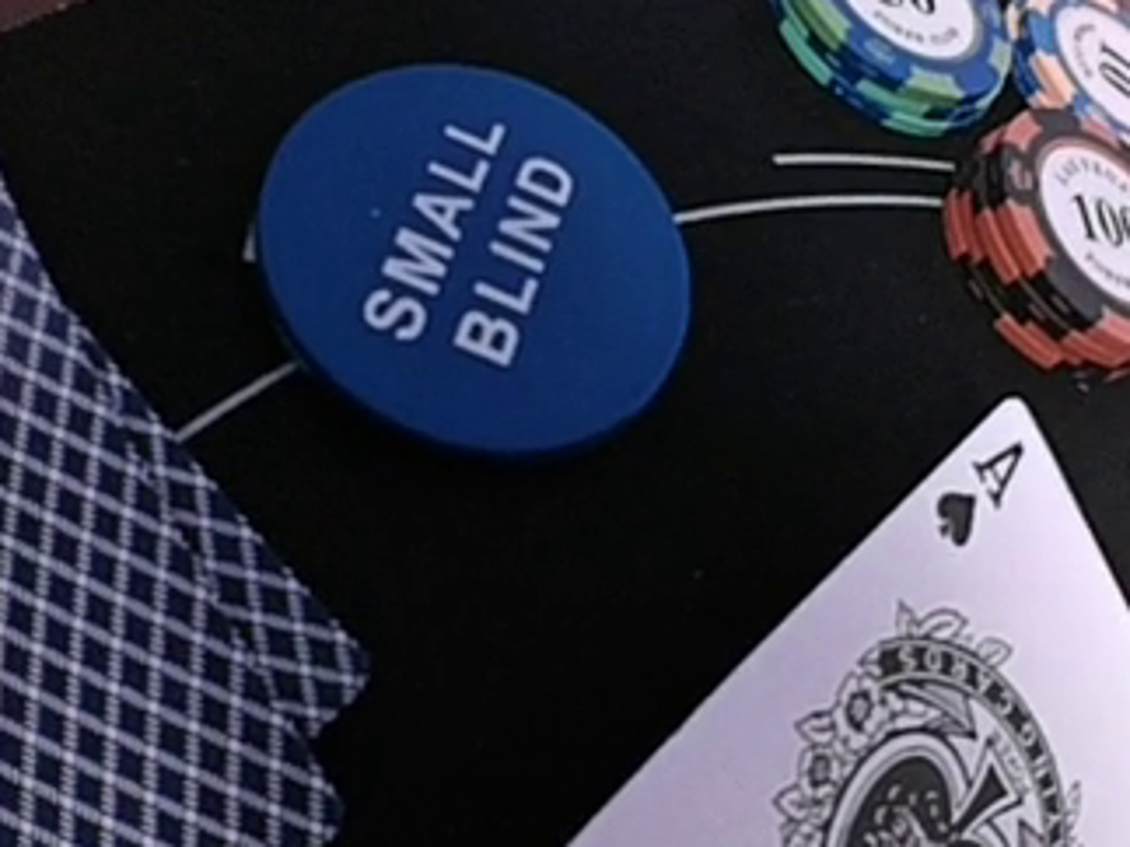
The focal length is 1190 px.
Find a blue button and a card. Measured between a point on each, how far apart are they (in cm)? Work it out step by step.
Blue button: pixel (470, 257), depth: about 12.3 cm
Card: pixel (921, 810), depth: about 10.9 cm
Offset across the image: about 7.1 cm
Depth offset = 12.3 - 10.9 = 1.4 cm
Distance = sqrt(offset across the image^2 + depth offset^2) = sqrt(7.1^2 + 1.4^2) = 7.2 cm
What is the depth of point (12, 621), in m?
0.089
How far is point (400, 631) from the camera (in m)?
0.107
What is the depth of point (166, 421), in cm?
10.5
